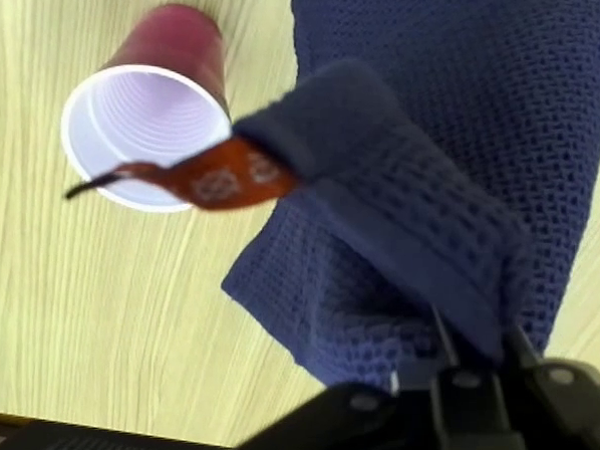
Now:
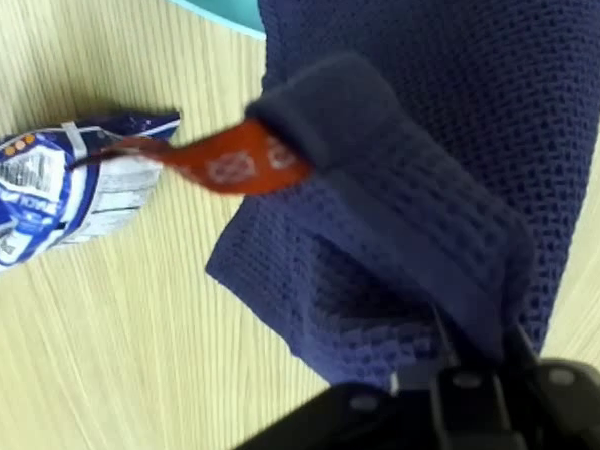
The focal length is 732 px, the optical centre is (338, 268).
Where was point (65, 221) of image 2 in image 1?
out of view
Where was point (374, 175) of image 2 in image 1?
moved
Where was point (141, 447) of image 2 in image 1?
out of view
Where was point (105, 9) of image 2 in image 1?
out of view
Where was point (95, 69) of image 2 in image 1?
out of view
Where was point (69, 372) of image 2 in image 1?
out of view
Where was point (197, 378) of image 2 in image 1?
out of view
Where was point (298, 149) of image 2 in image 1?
moved
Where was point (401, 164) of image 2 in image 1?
moved
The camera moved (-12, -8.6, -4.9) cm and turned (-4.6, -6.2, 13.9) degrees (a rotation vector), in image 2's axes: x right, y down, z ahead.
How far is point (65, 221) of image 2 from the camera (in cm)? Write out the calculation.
In image 1: out of view, so can't triangulate
Depth by eye: about 44.1 cm
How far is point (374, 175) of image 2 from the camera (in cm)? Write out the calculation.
In image 1: it moved, so can't triangulate
Depth by eye: about 15.4 cm
